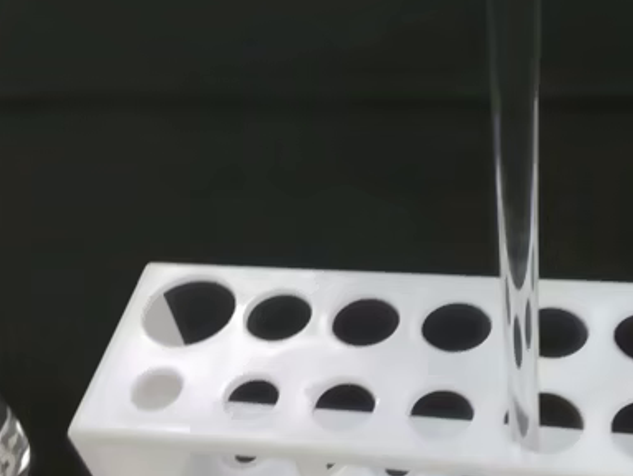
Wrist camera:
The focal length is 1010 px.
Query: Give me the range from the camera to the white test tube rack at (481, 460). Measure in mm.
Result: 267 millimeters.
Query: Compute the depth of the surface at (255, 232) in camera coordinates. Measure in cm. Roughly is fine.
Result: 48 centimeters.
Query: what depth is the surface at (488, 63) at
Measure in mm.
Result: 546 millimeters.
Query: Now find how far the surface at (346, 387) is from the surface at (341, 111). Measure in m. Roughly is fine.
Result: 0.27 meters.
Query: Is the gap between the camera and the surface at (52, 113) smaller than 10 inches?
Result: No.
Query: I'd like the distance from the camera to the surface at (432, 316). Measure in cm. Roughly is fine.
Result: 31 centimeters.
